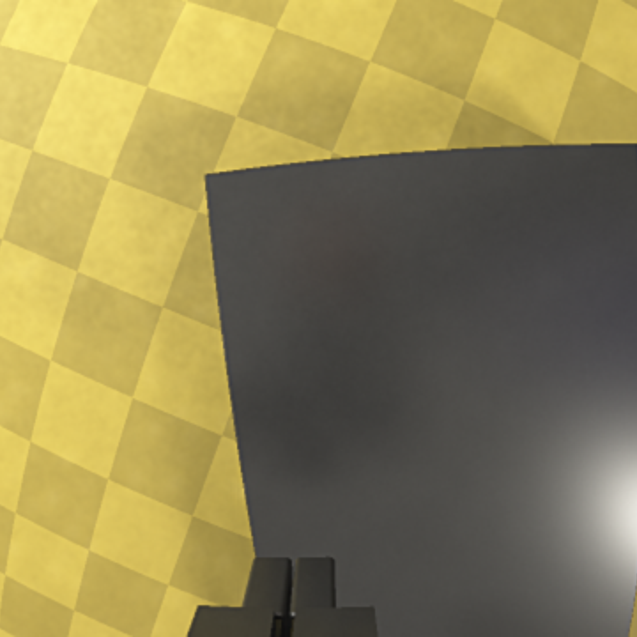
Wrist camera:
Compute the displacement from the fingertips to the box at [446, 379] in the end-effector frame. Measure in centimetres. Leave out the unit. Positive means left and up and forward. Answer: -4.2, +4.1, +4.1
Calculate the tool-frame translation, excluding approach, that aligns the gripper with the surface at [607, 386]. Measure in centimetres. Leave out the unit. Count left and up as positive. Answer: -9.5, +3.8
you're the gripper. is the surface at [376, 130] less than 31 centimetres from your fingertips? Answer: Yep.
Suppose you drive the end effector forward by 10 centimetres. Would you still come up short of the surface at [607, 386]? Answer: Nope.
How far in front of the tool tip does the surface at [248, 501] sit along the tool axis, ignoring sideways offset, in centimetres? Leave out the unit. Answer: 4.1
